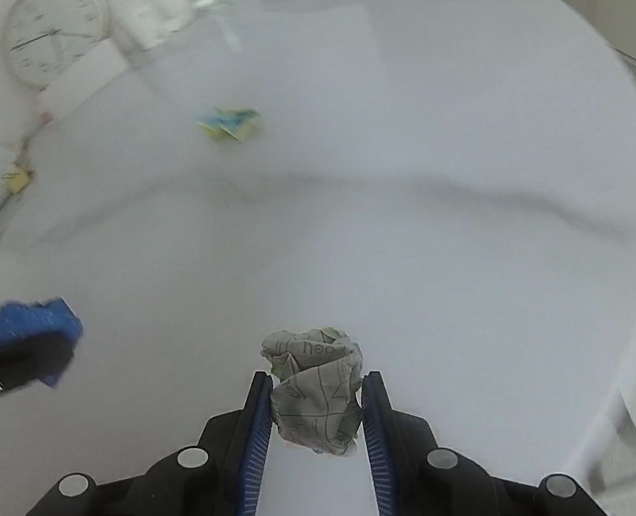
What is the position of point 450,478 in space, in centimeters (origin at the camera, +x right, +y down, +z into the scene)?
(2.6, 4.2, 6.6)

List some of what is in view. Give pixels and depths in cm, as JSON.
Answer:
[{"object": "crumpled white printed paper ball", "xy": [318, 383], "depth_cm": 11.4}, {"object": "wall clock", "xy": [56, 29], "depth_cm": 61.4}, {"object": "blue paper", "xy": [35, 319], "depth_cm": 14.6}]

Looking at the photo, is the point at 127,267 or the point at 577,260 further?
the point at 127,267

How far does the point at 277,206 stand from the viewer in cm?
32.2

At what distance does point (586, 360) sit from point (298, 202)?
0.237m

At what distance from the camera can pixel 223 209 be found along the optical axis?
342 mm

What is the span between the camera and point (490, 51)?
0.354m

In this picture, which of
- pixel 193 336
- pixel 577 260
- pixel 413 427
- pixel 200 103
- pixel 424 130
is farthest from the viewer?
pixel 200 103

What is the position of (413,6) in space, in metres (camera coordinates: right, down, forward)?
(0.129, -0.348, 0.456)

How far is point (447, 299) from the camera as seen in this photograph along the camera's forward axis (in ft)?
0.770

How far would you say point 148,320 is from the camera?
304mm

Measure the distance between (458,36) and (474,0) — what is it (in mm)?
121

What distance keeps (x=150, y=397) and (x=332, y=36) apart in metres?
0.462

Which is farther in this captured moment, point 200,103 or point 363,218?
point 200,103

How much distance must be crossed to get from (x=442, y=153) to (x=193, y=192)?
232mm

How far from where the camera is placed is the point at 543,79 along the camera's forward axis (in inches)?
12.24

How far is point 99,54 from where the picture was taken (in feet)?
2.128

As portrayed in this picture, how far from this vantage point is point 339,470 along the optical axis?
0.200 meters
